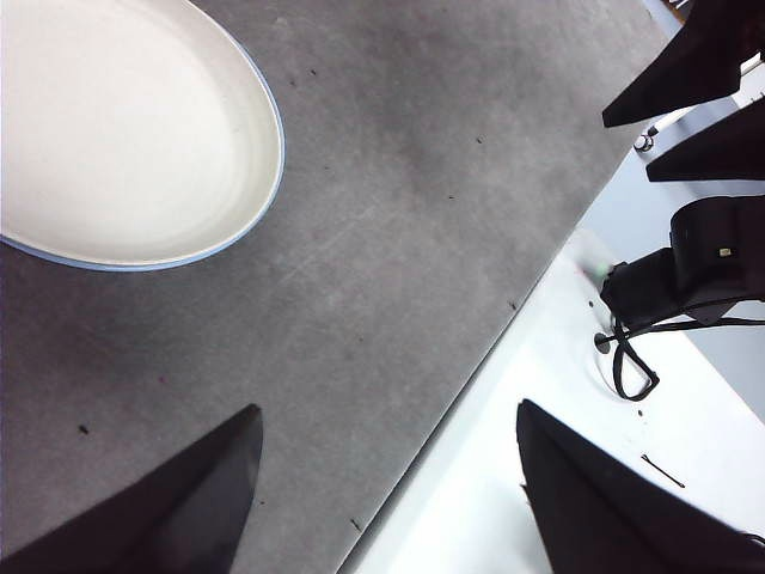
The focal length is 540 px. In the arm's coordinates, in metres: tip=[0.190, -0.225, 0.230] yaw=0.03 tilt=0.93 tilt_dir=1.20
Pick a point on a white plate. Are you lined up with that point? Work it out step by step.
White plate: pixel (145, 138)
Where the gripper would land if it went straight down: (213, 505)
Offset right in the picture ≈ -0.073 m
Offset up in the picture ≈ 0.194 m
Picture right, in the arm's axes = (cos(yaw), sin(yaw)) = (cos(0.03), sin(0.03)) = (1.000, 0.030)
Picture up, in the arm's axes = (-sin(yaw), cos(yaw)) = (-0.030, 1.000)
Move = offset right × picture right + offset up × picture up = -0.073 × (1.000, 0.030) + 0.194 × (-0.030, 1.000) = (-0.079, 0.192) m
Goal = tip + move = (0.190, -0.225) + (-0.079, 0.192) = (0.111, -0.033) m
Distance to move = √((-0.079)² + 0.192²) = 0.208 m
Lined up (within 0.02 m)? 0.208 ≥ 0.02, so no
